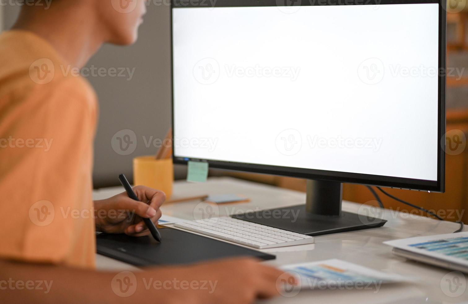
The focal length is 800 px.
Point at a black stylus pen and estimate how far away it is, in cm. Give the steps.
Pixel: (135, 198)
Opposite edges: (120, 173), (160, 241)
Size in the image = sqrt((160 - 120)^2 + (241 - 173)^2) = 79 px
Physical size: about 12.2 cm
Depth = focal length * physical size / size in the image = 800 * 12.2 / 79 = 123.5 cm
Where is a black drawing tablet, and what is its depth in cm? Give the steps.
Pixel: (170, 248)
Opposite edges: (97, 246), (274, 256)
Size in the image = sqrt((274 - 97)^2 + (256 - 246)^2) = 177 px
Physical size: about 25.0 cm
Depth = focal length * physical size / size in the image = 800 * 25.0 / 177 = 113.0 cm
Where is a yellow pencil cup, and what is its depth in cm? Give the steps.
Pixel: (154, 173)
Opposite edges: (133, 162), (172, 183)
Size in the image = sqrt((172 - 133)^2 + (183 - 162)^2) = 44 px
Physical size: about 8.7 cm
Depth = focal length * physical size / size in the image = 800 * 8.7 / 44 = 158.2 cm
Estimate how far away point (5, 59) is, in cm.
88.6
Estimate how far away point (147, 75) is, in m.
1.936
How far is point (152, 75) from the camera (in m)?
1.944
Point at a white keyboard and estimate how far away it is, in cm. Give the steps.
Pixel: (245, 233)
Opposite edges: (175, 223), (312, 242)
Size in the image = sqrt((312 - 175)^2 + (242 - 223)^2) = 138 px
Physical size: about 21.0 cm
Depth = focal length * physical size / size in the image = 800 * 21.0 / 138 = 121.7 cm
